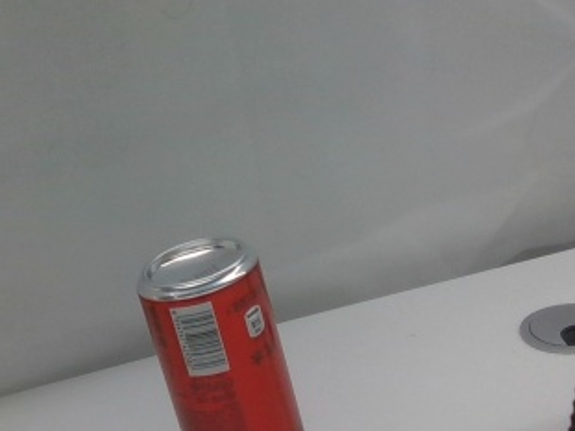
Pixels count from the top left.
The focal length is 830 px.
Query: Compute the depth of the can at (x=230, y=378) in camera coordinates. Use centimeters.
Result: Around 34.7 centimeters.
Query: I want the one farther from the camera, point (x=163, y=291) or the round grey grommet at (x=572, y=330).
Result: That would be the round grey grommet at (x=572, y=330).
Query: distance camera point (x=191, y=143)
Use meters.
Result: I'd estimate 0.580 meters.
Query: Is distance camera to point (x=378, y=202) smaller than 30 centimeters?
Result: no
